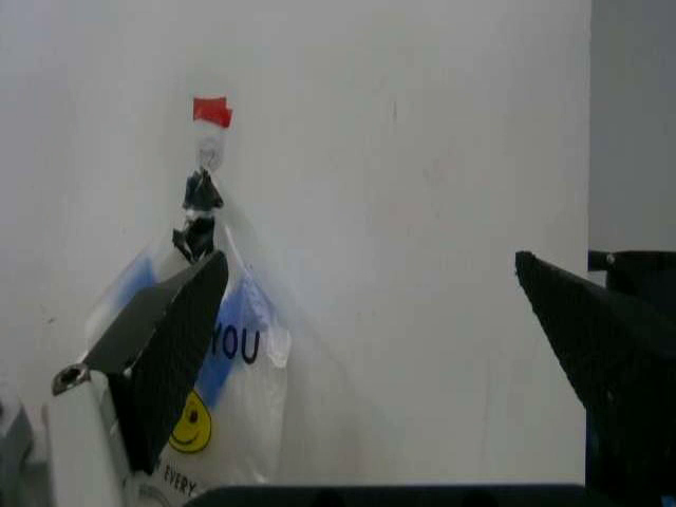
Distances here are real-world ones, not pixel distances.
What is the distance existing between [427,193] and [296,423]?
0.939 feet

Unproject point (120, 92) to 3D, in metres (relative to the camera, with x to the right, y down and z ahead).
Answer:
(-0.322, -0.188, 0.509)

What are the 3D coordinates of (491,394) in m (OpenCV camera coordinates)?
(0.199, 0.129, 0.435)

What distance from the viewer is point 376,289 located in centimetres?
45.5

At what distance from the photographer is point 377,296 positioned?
0.455 meters

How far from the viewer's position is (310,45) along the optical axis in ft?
1.575

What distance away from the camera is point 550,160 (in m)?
0.436

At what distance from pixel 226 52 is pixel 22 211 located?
36.4cm

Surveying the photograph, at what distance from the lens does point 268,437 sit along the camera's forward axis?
41.8 centimetres

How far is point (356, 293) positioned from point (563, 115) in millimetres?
317

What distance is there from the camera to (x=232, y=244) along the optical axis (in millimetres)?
477

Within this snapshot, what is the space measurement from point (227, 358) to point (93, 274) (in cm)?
24.9

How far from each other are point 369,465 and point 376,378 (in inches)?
3.34

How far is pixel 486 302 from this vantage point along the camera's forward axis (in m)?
0.439

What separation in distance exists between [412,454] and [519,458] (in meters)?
0.132

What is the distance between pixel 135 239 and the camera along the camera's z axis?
495 mm

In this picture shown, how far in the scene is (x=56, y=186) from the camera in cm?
51.4

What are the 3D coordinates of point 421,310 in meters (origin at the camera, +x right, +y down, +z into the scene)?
(0.113, 0.050, 0.448)
